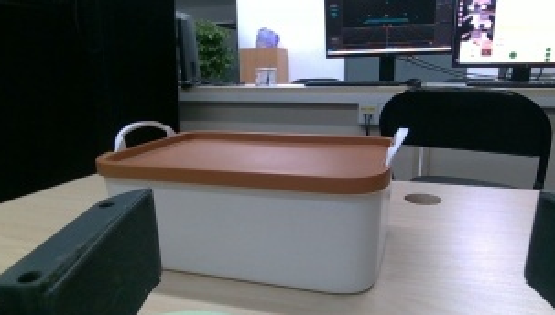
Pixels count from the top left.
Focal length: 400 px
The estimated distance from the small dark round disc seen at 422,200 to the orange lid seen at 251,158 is 265 millimeters.
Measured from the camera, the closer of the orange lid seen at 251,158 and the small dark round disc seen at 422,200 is the orange lid.
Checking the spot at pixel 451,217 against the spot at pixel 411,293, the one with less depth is the spot at pixel 411,293.
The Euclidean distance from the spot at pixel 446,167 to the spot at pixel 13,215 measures 1449 millimeters.
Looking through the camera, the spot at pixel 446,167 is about 1556 millimeters away.
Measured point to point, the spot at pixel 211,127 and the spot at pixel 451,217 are 1585 millimeters apart.
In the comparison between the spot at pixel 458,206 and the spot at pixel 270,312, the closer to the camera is the spot at pixel 270,312.
